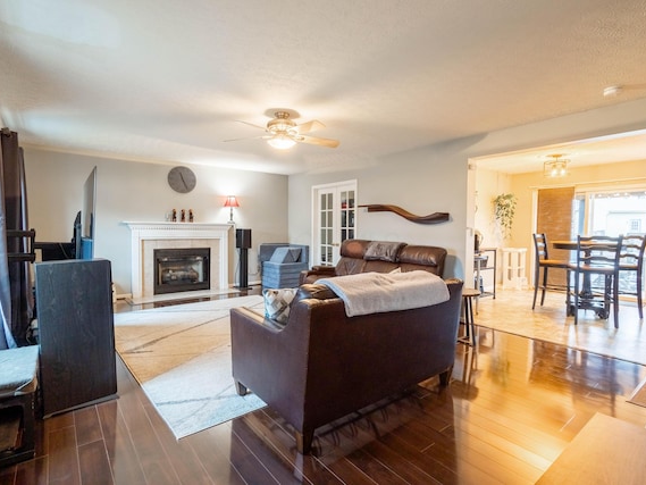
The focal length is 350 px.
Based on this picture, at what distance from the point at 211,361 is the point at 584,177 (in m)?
6.81

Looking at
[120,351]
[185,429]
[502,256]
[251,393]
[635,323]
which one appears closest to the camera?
[185,429]

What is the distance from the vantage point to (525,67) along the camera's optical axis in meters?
2.41

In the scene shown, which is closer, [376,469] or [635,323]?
[376,469]

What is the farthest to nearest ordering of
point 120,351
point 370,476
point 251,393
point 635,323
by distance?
point 635,323
point 120,351
point 251,393
point 370,476

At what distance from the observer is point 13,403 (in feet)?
5.90

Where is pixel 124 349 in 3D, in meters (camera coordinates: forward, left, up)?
(3.41, 1.95, -1.05)

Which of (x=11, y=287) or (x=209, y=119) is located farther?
(x=209, y=119)

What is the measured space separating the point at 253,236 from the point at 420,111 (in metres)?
4.60

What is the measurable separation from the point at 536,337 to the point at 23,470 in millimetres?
4394

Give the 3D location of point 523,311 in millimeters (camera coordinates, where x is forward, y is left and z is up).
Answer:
(4960, -2898, -999)

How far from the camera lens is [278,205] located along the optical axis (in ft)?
24.3

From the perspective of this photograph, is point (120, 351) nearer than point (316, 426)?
No

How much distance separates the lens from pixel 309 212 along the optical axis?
7.02 metres

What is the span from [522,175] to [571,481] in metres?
7.37

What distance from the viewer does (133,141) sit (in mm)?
4612

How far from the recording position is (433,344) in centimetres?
247

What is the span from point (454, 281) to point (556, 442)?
113 cm

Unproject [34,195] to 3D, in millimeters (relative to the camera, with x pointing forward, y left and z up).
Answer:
(4949, 4096, 660)

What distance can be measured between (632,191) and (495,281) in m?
2.60

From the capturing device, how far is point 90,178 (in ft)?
13.8

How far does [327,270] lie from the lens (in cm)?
515

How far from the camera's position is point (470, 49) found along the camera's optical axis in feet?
7.09
